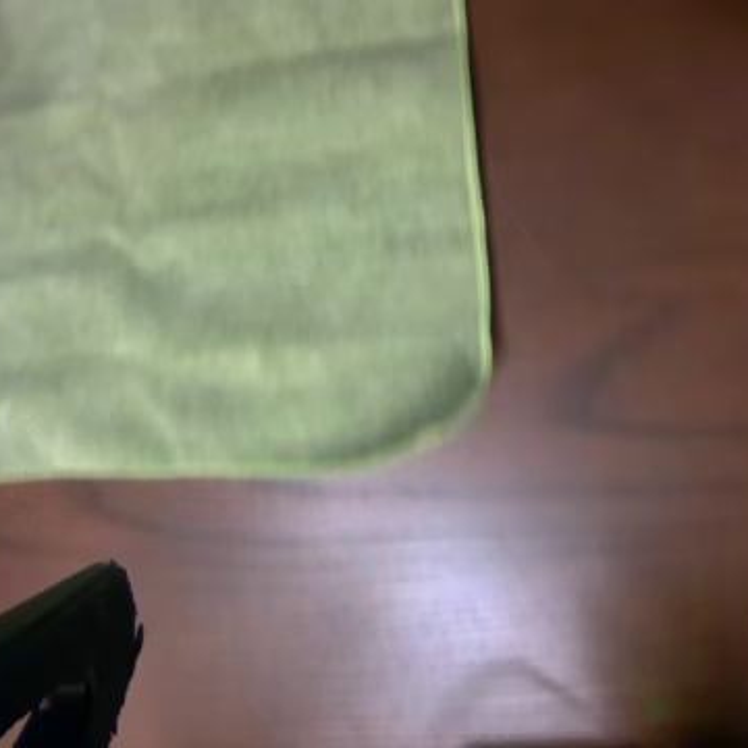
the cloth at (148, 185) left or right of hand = left
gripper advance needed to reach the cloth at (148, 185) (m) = 0.22
